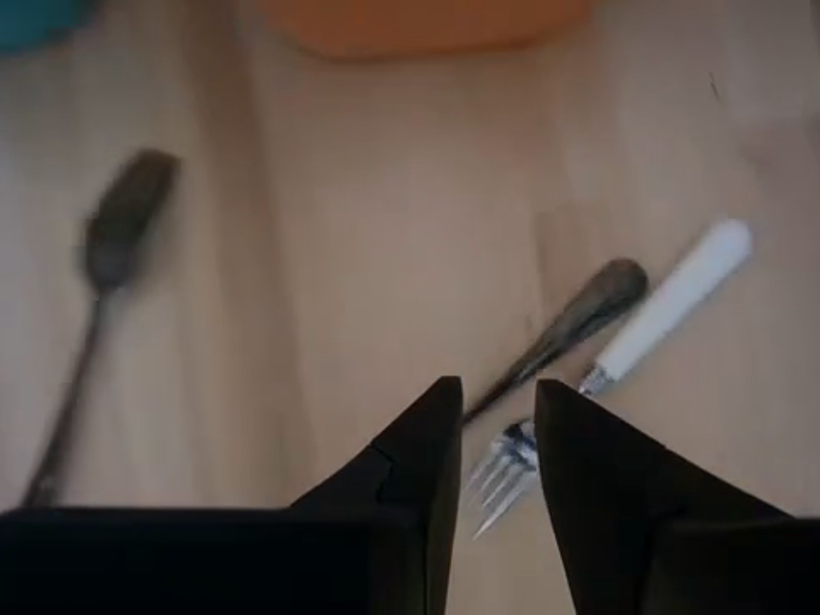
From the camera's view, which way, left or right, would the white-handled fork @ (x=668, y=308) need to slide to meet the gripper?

left

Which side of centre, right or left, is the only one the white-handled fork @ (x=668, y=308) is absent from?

left

